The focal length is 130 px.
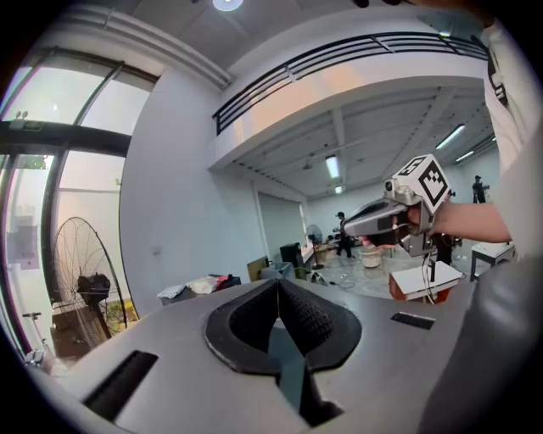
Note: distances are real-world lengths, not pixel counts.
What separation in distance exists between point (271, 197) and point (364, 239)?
365.3 cm

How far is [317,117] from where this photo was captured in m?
1.480

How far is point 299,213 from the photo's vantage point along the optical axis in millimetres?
5706

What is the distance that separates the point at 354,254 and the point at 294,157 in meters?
3.723

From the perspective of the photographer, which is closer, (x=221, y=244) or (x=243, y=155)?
(x=221, y=244)

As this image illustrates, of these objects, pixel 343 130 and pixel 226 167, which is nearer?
pixel 343 130

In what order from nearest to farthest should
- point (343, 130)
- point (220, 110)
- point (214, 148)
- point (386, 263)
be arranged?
point (343, 130)
point (214, 148)
point (220, 110)
point (386, 263)

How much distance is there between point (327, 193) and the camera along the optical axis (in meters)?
5.243

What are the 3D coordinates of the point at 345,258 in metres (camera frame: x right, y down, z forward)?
(2.473, 1.425, 3.999)

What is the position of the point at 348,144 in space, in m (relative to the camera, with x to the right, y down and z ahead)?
(1.303, -1.280, 1.902)

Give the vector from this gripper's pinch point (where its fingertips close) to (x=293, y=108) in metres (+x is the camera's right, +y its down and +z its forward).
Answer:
(0.194, -1.220, 1.011)

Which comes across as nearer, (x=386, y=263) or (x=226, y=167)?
(x=226, y=167)

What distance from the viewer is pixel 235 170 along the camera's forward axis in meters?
2.366

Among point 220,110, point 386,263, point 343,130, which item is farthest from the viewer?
point 386,263

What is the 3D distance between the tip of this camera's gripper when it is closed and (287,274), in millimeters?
2312

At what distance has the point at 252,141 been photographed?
1505 mm

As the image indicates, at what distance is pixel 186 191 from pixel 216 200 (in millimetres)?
510

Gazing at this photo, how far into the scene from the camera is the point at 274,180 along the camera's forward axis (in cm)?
363.8

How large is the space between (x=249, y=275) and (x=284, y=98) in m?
2.659

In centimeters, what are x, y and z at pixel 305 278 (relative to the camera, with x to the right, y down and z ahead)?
(83.3, 162.1, 313.8)

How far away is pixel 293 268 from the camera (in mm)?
2406

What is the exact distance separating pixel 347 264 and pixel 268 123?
4042 mm

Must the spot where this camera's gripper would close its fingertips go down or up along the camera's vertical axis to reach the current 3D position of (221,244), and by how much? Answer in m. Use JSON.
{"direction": "down", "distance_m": 0.366}

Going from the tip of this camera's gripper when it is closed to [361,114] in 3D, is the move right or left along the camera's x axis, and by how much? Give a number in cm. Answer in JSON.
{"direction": "right", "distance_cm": 132.6}

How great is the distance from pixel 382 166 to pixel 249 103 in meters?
4.282

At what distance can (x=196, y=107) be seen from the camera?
1754mm

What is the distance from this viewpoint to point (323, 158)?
2516mm
